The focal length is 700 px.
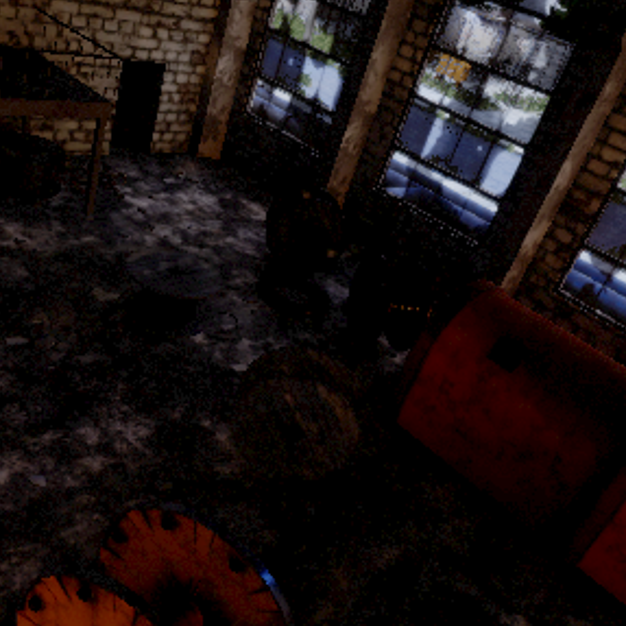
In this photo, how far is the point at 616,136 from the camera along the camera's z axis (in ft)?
40.3

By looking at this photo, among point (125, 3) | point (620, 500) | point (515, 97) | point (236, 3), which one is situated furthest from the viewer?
point (515, 97)

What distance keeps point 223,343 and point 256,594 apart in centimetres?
614

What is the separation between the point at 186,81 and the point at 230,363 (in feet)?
30.8

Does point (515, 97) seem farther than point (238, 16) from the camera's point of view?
Yes

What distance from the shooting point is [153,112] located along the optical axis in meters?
17.1

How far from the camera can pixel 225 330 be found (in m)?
11.3

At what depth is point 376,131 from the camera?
15.4 metres

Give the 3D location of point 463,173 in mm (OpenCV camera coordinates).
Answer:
(5520, -5169, 27049)

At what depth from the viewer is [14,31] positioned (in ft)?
44.5

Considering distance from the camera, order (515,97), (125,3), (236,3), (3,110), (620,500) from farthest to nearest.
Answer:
(515,97), (236,3), (125,3), (3,110), (620,500)

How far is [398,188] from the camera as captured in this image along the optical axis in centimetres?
1811

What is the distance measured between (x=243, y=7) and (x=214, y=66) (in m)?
1.46

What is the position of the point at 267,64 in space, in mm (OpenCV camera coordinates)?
(-2355, -11925, 34335)

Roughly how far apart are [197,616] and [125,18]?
13491mm

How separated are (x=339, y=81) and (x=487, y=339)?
94.9ft

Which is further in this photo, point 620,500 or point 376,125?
point 376,125

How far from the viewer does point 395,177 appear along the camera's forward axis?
19103 millimetres

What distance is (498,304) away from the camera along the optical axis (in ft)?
32.6

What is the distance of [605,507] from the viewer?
8473 millimetres

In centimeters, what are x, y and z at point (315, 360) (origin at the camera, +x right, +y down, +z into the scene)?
(0, 62, 882)

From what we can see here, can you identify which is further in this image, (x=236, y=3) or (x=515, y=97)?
(x=515, y=97)

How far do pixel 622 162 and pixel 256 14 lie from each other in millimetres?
9351
